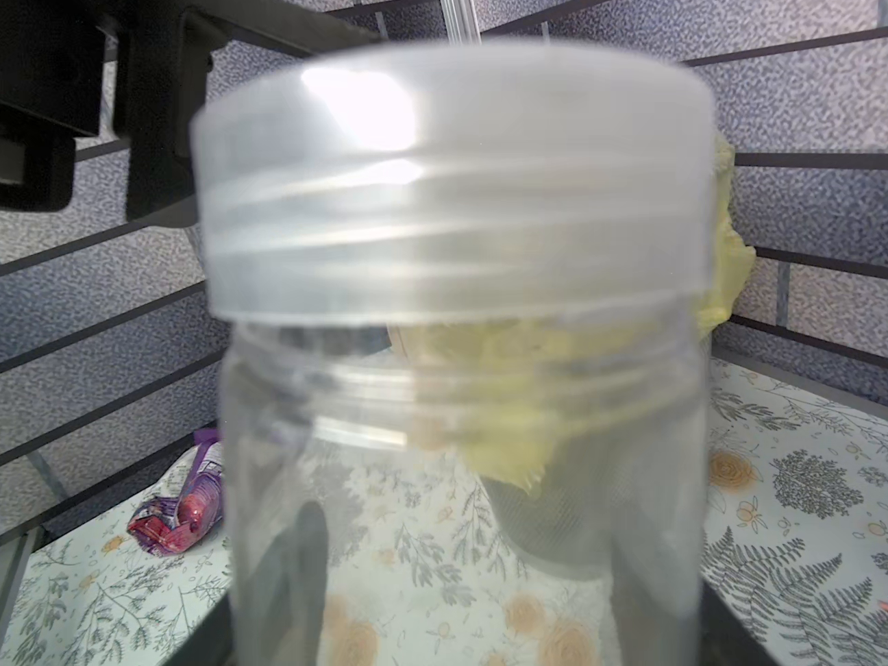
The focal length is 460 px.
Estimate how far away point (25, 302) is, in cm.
49.8
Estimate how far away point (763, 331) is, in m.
0.516
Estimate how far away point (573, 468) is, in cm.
5.0
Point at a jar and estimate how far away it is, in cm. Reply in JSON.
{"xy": [473, 564], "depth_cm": 4.9}
